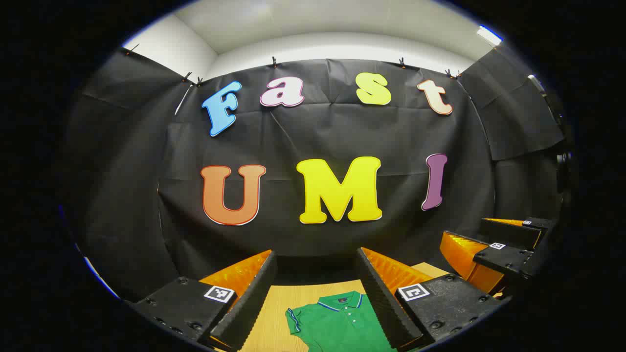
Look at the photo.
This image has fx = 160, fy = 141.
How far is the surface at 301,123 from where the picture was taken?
Roughly 57.0 cm from the viewpoint.
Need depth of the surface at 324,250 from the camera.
Looks like 53.9 cm.
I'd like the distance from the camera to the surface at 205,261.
Its depth is about 49.3 cm.
